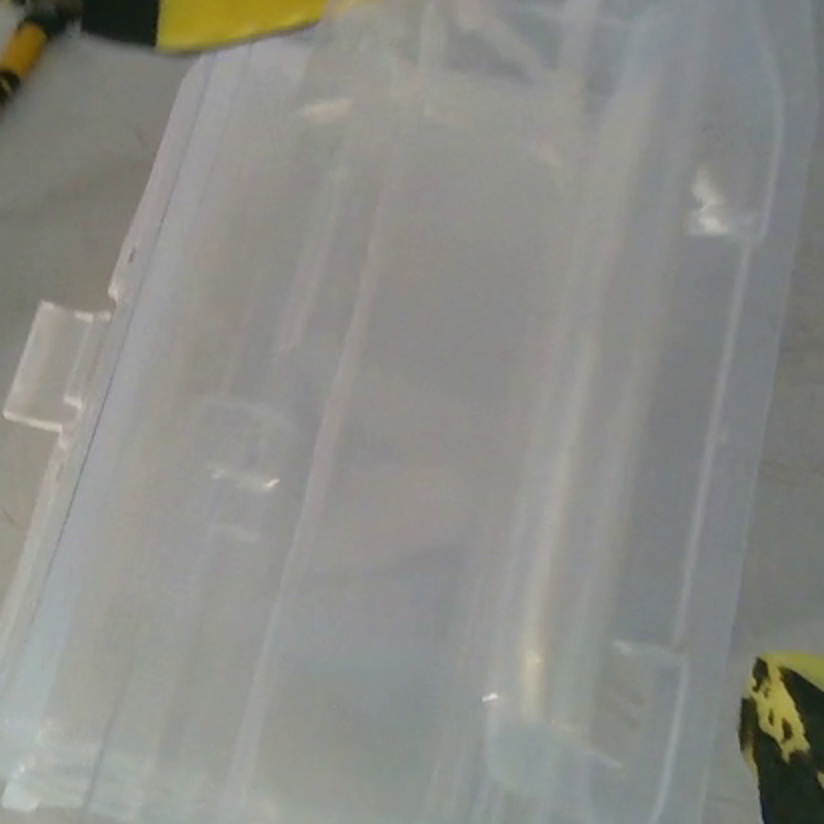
1. In this photo, which way should my eyes move to go from the pliers @ <3, 79> to the lid @ <365, 417>, right or left?
Right
2. On a round trip from its current spot to the pliers @ <3, 79> and back, does the gripper's outbound leg head left in the camera view?
Yes
